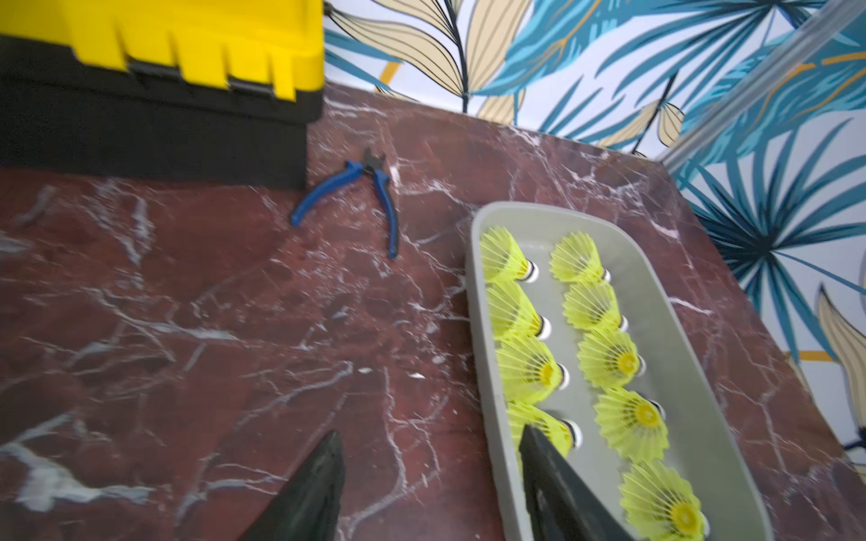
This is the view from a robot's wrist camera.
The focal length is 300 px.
Q: How far is the grey storage box at column 473, row 290 displaced sideways from the gripper fingers?
A: Right: 43 mm
Q: In the direction the gripper is pointing, how far off is the grey storage box at column 473, row 290?
A: Approximately 205 mm
